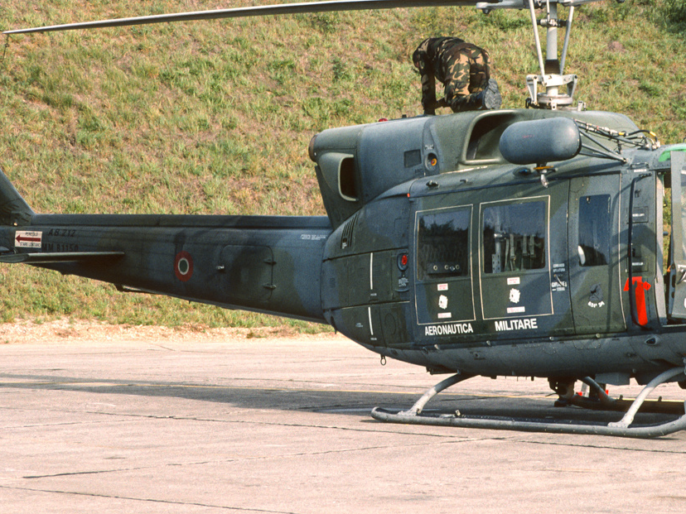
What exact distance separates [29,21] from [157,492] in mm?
37881

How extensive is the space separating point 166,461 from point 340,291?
368 cm

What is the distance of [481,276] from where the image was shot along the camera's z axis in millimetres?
10771

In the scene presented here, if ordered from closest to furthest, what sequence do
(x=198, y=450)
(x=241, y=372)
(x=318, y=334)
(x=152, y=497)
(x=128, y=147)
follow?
(x=152, y=497) < (x=198, y=450) < (x=241, y=372) < (x=318, y=334) < (x=128, y=147)

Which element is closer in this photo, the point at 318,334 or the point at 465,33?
the point at 318,334

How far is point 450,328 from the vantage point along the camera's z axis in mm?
11052

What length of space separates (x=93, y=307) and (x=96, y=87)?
430 inches

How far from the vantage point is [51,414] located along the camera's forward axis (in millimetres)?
12704

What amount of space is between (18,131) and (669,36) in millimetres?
22946

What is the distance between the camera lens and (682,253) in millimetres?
9385

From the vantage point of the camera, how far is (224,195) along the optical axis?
3543 cm

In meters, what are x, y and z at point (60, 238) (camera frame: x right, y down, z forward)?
(-3.66, -0.24, 15.45)

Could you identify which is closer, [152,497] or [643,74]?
[152,497]

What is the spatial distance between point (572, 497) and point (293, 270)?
6377mm

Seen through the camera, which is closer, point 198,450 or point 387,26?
point 198,450

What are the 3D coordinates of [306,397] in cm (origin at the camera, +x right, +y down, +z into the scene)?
(-45, 174, 1456)

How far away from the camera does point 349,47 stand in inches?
1684

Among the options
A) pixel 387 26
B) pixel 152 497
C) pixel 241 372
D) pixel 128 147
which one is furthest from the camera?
pixel 387 26

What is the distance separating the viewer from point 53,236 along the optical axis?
15560 millimetres

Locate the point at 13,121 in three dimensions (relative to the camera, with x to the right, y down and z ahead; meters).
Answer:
(-10.45, -4.33, 37.86)

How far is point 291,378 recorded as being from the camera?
17754 mm

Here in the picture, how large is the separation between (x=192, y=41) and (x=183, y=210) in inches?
401

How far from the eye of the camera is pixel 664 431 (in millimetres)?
9498
